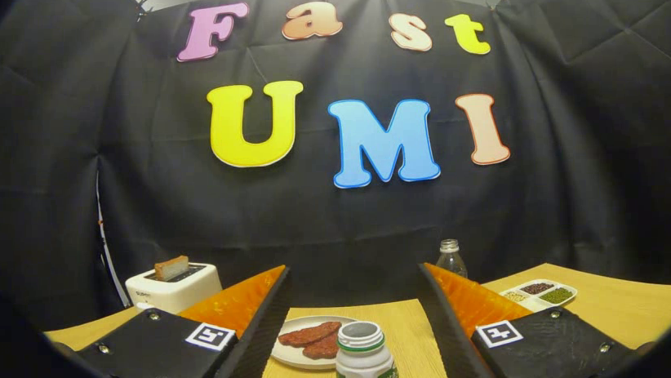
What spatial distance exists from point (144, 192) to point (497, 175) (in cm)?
113.5

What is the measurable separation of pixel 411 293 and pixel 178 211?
28.84 inches

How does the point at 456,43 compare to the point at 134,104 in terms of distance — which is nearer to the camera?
the point at 134,104

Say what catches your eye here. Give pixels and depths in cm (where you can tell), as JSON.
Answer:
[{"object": "small white bottle", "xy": [367, 374]}, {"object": "white plate", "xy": [291, 355], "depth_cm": 35.5}, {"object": "white compartment tray", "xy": [540, 294], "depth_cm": 40.0}, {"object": "white toaster", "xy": [172, 284], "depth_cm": 34.5}, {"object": "clear bottle", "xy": [450, 259]}, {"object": "wooden table", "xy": [392, 319], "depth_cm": 48.2}]

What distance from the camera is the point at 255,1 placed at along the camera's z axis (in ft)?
2.677

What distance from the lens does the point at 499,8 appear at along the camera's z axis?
2.586 ft

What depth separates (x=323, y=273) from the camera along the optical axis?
2.328ft

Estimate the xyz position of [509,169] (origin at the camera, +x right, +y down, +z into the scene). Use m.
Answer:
(0.601, -0.064, 0.786)

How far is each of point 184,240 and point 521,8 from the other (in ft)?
5.270

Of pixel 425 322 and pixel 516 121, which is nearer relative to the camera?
pixel 425 322

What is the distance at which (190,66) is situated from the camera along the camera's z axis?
748 mm

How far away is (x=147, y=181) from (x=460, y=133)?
101.8 cm

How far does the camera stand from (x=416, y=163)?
0.771m

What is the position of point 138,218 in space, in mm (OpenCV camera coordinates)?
(-609, 122, 658)

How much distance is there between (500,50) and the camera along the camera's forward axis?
81.4 cm

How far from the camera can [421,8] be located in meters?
0.852

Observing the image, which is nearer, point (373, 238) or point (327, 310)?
point (327, 310)

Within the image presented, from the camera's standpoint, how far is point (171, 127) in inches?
28.05
